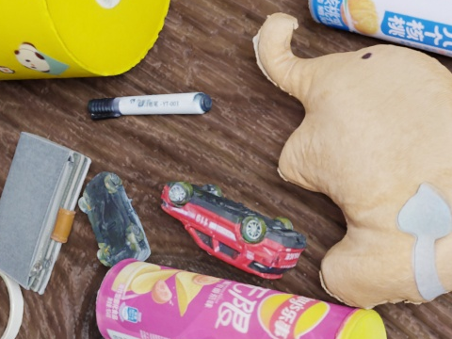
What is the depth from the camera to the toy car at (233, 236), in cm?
65.7
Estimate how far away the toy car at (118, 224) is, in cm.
73.9
